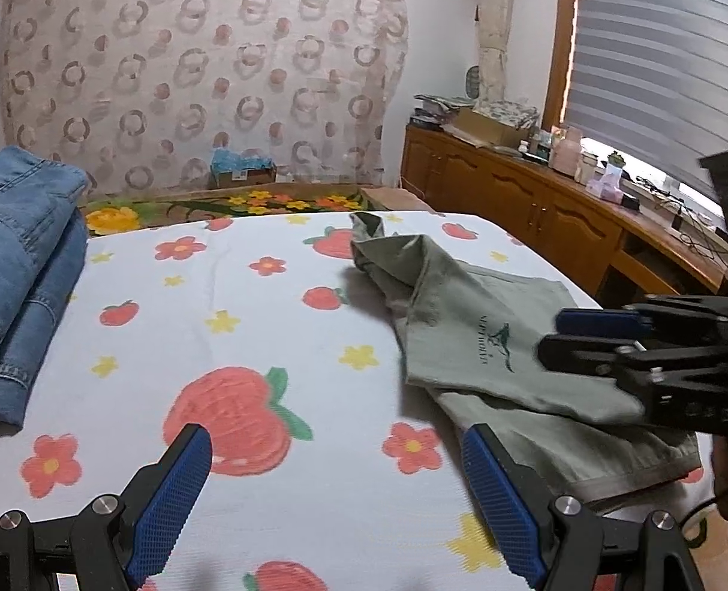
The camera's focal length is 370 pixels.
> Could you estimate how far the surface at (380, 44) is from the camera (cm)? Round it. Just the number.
178
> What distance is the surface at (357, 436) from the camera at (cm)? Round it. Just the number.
20
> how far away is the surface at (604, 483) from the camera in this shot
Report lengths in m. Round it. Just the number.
0.16
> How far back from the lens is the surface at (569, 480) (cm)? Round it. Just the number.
16
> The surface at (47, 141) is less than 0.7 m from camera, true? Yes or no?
no
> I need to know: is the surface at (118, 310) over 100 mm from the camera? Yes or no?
yes
